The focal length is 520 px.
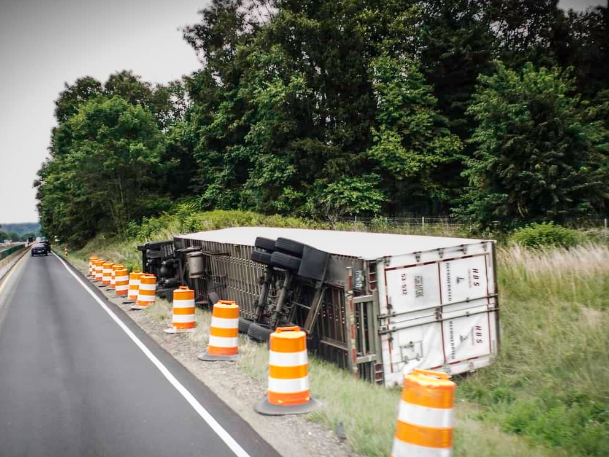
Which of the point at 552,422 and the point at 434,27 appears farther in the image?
the point at 434,27

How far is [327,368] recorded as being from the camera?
30.0 feet

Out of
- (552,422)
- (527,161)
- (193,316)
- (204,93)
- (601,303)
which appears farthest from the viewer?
(204,93)

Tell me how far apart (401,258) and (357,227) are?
1646 centimetres

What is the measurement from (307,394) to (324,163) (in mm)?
29031

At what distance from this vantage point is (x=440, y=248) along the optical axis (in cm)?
915

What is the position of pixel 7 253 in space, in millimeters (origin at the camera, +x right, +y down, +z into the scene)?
(-32248, 2770, 57116)

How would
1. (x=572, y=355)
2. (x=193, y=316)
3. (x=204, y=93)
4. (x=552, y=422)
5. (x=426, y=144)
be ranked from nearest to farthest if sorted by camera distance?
(x=552, y=422)
(x=572, y=355)
(x=193, y=316)
(x=426, y=144)
(x=204, y=93)

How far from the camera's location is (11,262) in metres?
49.1

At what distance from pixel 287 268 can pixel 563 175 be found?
17.3 metres

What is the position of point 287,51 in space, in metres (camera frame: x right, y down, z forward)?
(-1.20, -12.02, 35.73)

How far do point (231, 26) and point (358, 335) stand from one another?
43368 millimetres

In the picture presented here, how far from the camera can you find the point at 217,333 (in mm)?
9937

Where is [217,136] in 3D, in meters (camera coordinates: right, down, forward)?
(-7.18, -7.63, 43.35)

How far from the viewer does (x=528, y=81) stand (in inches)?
919

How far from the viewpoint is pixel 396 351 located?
339 inches

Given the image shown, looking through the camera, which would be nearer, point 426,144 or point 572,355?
point 572,355

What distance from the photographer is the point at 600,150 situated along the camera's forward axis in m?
30.0

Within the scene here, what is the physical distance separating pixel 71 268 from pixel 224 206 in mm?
12731

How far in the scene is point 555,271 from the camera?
12.3m

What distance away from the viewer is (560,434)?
6.62m

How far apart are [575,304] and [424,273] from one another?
13.1ft

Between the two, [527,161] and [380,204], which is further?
[380,204]
